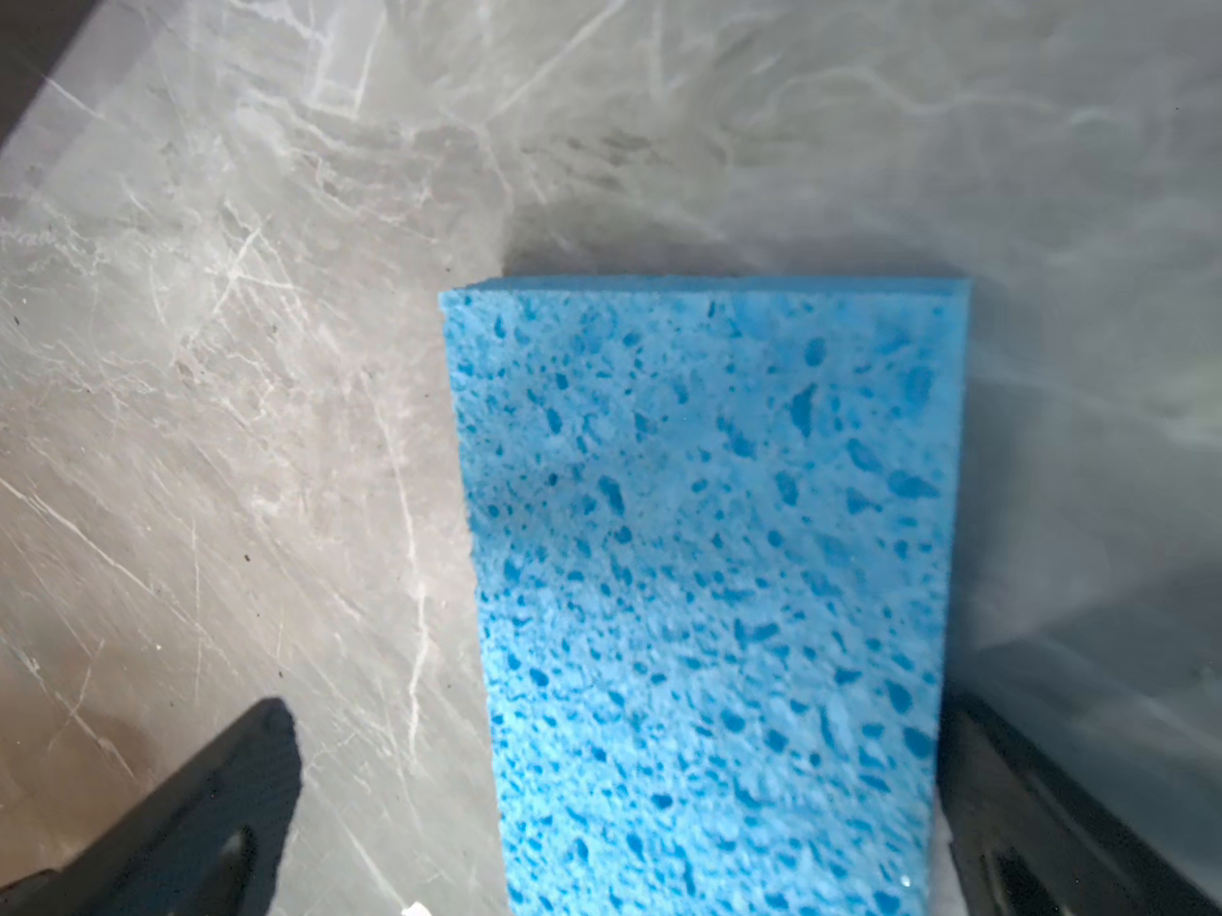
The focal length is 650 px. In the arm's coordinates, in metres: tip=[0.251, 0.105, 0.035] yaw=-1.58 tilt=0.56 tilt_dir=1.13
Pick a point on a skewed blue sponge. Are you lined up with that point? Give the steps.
Skewed blue sponge: pixel (710, 435)
Going straight down, the gripper lands at: (653, 690)
Gap right in the picture ≈ 0.008 m
Gap up in the picture ≈ 0.041 m
Picture right, in the arm's axes = (cos(yaw), sin(yaw)) = (cos(-1.58), sin(-1.58)) = (-0.009, -1.000)
Picture up, in the arm's axes = (-sin(yaw), cos(yaw)) = (1.000, -0.009)
Move = gap right × picture right + gap up × picture up = 0.008 × (-0.009, -1.000) + 0.041 × (1.000, -0.009) = (0.041, -0.008) m
New position = tip + move = (0.251, 0.105) + (0.041, -0.008) = (0.292, 0.097) m
Distance to move = √(0.041² + (-0.008)²) = 0.042 m
Lined up (within 0.02 m)? 0.042 ≥ 0.02, so no
